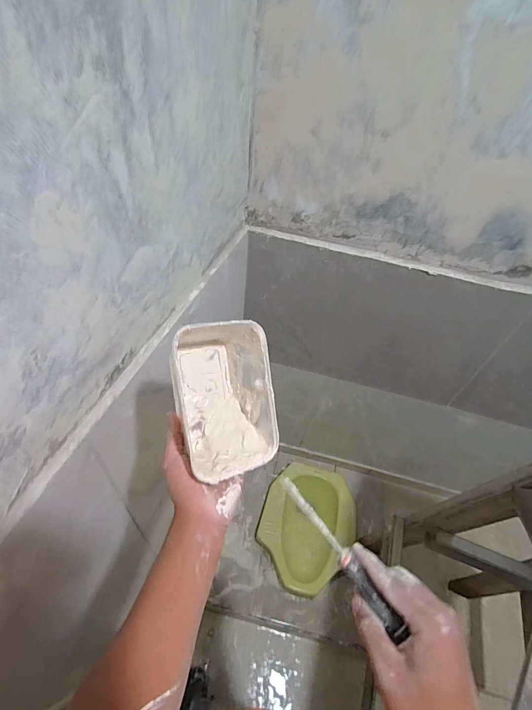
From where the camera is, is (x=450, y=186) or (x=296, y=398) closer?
(x=450, y=186)

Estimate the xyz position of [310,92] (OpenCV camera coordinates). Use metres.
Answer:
(0.083, -0.486, 0.658)

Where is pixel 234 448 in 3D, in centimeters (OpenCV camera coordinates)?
(-3.9, 11.5, 43.9)

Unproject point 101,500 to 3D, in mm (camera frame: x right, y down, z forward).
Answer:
(-266, 235, 575)

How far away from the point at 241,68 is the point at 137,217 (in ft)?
1.186

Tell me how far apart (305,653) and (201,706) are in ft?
1.138

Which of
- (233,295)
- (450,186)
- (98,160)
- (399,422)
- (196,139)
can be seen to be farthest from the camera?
(399,422)

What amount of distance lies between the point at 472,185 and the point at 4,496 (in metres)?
0.898

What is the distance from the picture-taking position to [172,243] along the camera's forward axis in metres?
0.558

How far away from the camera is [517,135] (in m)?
0.628

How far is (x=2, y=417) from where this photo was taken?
0.347m

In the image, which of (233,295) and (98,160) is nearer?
(98,160)

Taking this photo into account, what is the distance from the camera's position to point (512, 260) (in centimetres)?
77.5

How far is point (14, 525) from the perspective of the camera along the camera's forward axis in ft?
1.292

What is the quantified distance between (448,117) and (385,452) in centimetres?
112.2

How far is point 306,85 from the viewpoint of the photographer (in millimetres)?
652

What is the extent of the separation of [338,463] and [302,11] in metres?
1.419

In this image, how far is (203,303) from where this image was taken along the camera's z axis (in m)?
0.719

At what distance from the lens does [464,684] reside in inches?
10.93

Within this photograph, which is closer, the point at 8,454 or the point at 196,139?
the point at 8,454

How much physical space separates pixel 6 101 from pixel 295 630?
1478 millimetres

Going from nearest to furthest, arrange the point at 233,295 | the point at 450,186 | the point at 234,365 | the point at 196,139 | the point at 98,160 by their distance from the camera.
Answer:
the point at 98,160
the point at 234,365
the point at 196,139
the point at 450,186
the point at 233,295

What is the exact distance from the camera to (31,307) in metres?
0.342
